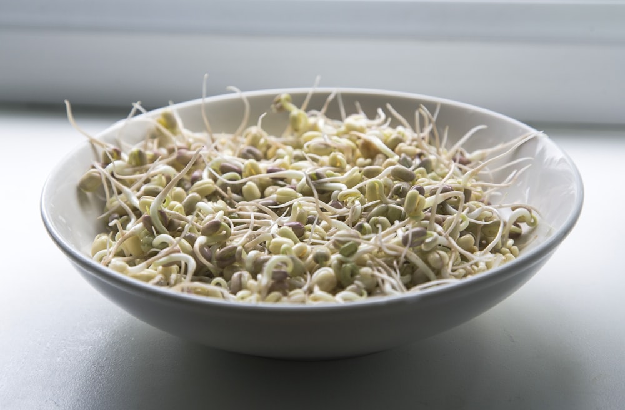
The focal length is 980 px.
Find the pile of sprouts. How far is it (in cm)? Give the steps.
Pixel: (304, 205)
Edge pixels: (82, 190), (532, 209)
Size in the image = sqrt((532 - 82)^2 + (209 - 190)^2) = 450 px
Real size ≈ 15.5 cm
Distance from the camera = focal length * real size / size in the image = 980 * 15.5 / 450 = 33.8 cm
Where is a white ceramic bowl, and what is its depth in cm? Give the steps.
Pixel: (326, 317)
Edge pixels: (71, 261), (574, 224)
Size in the image = sqrt((574 - 71)^2 + (261 - 224)^2) = 504 px
Real size ≈ 14.4 cm
Distance from the camera = focal length * real size / size in the image = 980 * 14.4 / 504 = 28.0 cm
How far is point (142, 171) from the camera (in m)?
0.386
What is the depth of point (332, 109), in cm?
44.0
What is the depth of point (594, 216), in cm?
43.0
